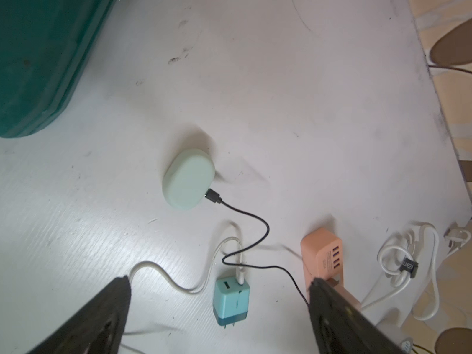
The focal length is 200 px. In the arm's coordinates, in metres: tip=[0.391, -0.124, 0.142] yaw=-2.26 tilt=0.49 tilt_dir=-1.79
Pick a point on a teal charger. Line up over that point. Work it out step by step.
Teal charger: at (230, 303)
Where the gripper would land: (170, 203)
Gap right in the picture ~ 0.061 m
Gap up in the picture ~ -0.125 m
Picture right, in the arm's axes = (cos(yaw), sin(yaw)) = (cos(-2.26), sin(-2.26)) = (-0.636, -0.772)
Picture up, in the arm's axes = (-sin(yaw), cos(yaw)) = (0.772, -0.636)
Move = gap right * picture right + gap up * picture up = 0.061 * (-0.636, -0.772) + (-0.125) * (0.772, -0.636) = (-0.135, 0.032) m
Goal = tip + move = (0.391, -0.124) + (-0.135, 0.032) = (0.256, -0.092) m
Length of the move = sqrt((-0.135)**2 + 0.032**2) = 0.139 m
Lined up already (within 0.02 m)? 0.139 >= 0.02, so no
